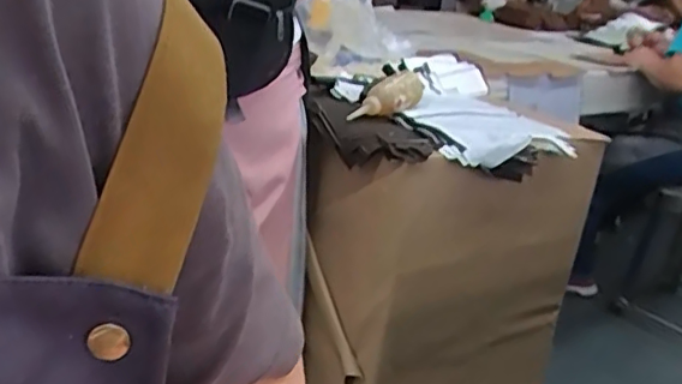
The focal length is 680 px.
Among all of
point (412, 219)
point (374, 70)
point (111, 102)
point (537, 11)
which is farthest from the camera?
point (537, 11)

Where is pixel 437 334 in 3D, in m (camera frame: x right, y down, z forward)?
(0.173, 0.255, 1.215)

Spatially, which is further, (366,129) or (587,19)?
(587,19)

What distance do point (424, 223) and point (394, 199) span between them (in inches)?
2.30

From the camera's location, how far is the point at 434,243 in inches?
40.57

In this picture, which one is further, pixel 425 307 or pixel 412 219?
pixel 425 307

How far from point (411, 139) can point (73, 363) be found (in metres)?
0.861

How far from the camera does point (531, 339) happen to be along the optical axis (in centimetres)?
135.4

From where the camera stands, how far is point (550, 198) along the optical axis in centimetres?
115.7

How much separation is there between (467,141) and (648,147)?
3.199 ft

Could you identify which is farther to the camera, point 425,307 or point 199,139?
point 425,307

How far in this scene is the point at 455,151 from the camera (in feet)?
3.261

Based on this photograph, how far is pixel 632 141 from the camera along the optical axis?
1842 mm

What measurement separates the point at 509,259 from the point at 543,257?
0.197 ft

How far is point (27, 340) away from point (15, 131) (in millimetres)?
58

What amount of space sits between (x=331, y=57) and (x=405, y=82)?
13.81 inches

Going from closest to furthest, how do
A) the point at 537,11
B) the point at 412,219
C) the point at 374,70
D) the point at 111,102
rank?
the point at 111,102 → the point at 412,219 → the point at 374,70 → the point at 537,11

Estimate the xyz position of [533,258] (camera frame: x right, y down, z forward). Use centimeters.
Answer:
(35.0, 12.1, 123.1)

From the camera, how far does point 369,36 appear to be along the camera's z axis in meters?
1.420

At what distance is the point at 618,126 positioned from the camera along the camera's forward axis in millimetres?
1927

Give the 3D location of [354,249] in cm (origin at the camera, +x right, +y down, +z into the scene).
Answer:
(2.2, 9.2, 109.3)

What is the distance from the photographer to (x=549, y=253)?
1233mm

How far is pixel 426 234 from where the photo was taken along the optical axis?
103.3 centimetres
